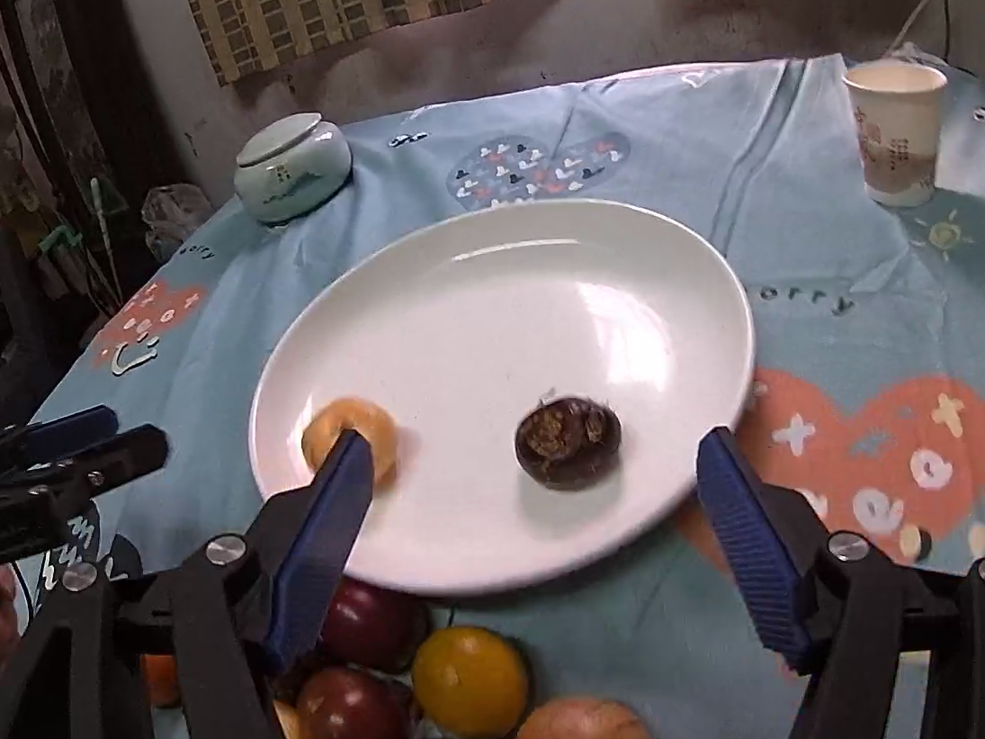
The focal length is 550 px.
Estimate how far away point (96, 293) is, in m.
1.594
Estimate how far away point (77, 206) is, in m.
1.400
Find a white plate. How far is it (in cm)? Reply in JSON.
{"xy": [475, 292], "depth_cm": 34.5}
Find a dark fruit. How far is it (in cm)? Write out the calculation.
Pixel: (569, 441)
Edge pixels: (517, 459), (618, 420)
Span in pixels = sqrt((618 - 517)^2 + (459 - 420)^2) = 108 px
Real span ≈ 4.3 cm
Distance from the camera = focal length * real span / span in pixels = 550 * 4.3 / 108 = 21.9 cm
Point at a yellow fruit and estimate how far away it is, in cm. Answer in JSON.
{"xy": [353, 412], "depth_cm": 24.1}
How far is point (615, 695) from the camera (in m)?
0.151
